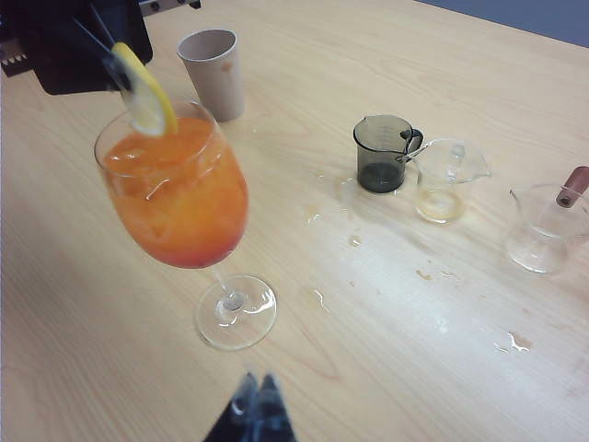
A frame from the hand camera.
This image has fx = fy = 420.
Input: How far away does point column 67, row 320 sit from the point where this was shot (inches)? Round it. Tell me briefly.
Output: In camera coordinates, point column 67, row 320 has a depth of 15 inches.
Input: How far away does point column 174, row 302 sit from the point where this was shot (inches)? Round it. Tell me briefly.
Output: In camera coordinates, point column 174, row 302 has a depth of 15 inches.
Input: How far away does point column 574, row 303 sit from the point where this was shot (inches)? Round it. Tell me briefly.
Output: In camera coordinates, point column 574, row 303 has a depth of 14 inches.
